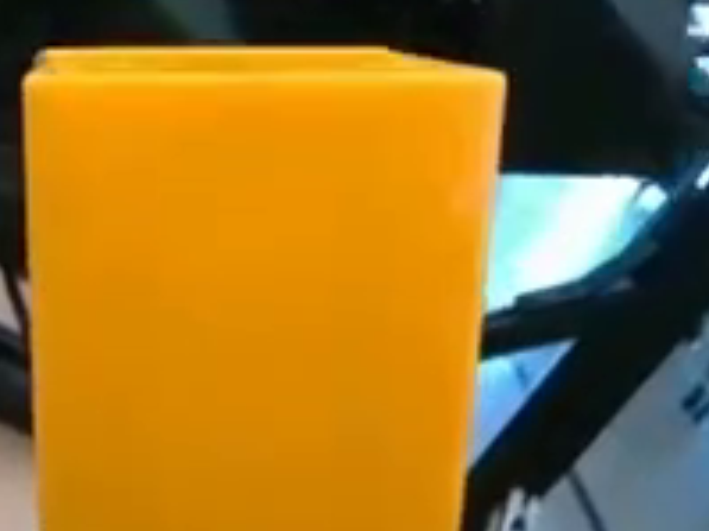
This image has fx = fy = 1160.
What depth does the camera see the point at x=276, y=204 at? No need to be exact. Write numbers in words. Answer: Eight centimetres.
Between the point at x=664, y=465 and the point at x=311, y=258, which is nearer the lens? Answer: The point at x=311, y=258.
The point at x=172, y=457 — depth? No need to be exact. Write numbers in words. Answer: Eight centimetres.
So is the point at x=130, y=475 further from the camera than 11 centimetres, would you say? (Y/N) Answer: N.
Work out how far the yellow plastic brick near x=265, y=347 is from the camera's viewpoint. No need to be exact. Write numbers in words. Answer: Eight centimetres.
